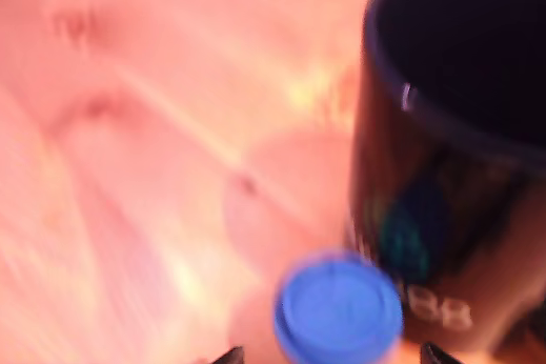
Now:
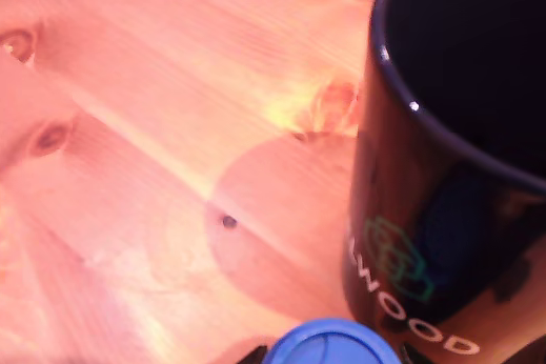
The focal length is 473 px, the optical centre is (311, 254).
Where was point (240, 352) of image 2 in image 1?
[256, 297]
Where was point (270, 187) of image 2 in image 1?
[290, 160]
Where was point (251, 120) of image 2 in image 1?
[276, 100]
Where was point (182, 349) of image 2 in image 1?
[206, 291]
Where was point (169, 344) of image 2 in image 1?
[196, 286]
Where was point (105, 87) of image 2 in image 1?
[147, 65]
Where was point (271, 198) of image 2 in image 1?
[290, 169]
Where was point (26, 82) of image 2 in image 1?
[78, 57]
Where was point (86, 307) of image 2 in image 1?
[126, 251]
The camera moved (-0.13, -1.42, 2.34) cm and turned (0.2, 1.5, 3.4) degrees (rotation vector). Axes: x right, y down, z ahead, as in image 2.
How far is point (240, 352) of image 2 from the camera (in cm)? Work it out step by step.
Same point in image 1: (256, 297)
Lens distortion: small
Corrected for the turn = (256, 297) rotated by (-0.2, -1.5, -3.4) degrees = (246, 302)
Shift in y = 302 - 352 = -50 px
Pixels from centre = 302 - 254 = 48 px
Depth = (focal length * move down - pixels from centre * move ahead) / shift = (473 * (-1.42) - 48 * 2.34) / (-50) = (-671.66 - 112.32) / (-50) = -783.98 / (-50) = 15.7 cm
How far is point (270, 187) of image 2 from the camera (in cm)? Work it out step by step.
Same point in image 1: (290, 160)
Lens distortion: small
Corrected for the turn = (290, 160) rotated by (-0.2, -1.5, -3.4) degrees = (272, 163)
Shift in y = 163 - 187 = -24 px
Pixels from centre = 163 - 254 = -91 px
Depth = (focal length * move down - pixels from centre * move ahead) / shift = (473 * (-1.42) - (-91) * 2.34) / (-24) = (-671.66 - (-212.94)) / (-24) = -458.72 / (-24) = 19.1 cm
